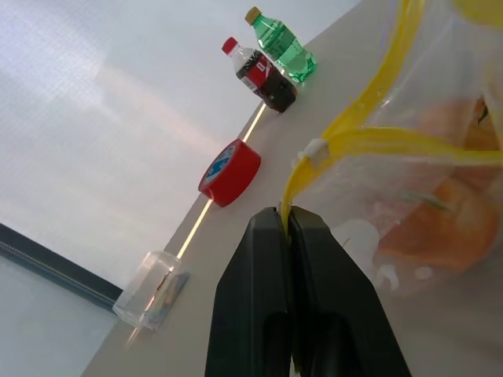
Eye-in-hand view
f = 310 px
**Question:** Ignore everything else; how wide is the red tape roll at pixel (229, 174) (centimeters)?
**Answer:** 10.2 centimeters

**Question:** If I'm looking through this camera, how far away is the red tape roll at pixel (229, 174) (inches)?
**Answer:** 19.0 inches

